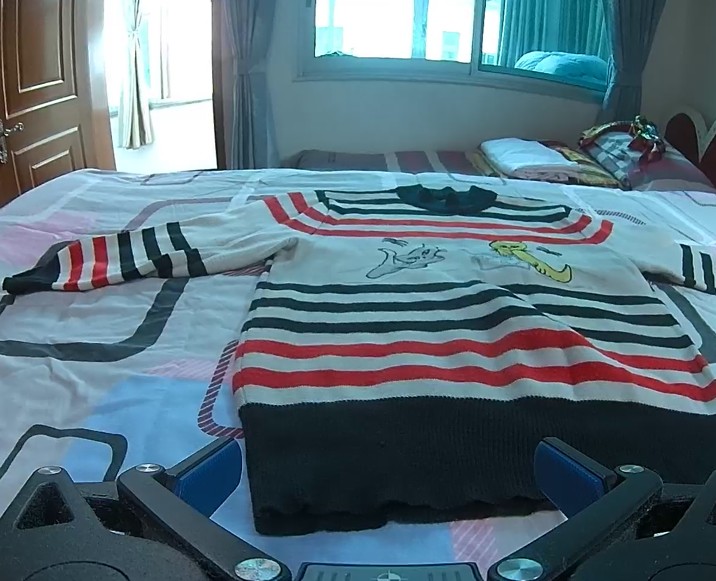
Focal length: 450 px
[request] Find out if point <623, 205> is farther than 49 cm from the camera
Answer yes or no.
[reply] Yes.
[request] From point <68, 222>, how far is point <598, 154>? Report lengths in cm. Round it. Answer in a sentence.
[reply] The Euclidean distance from point <68, 222> to point <598, 154> measures 210 cm.
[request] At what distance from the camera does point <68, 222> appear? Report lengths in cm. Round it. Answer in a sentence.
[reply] The distance between the camera and point <68, 222> comes out to 61 cm.
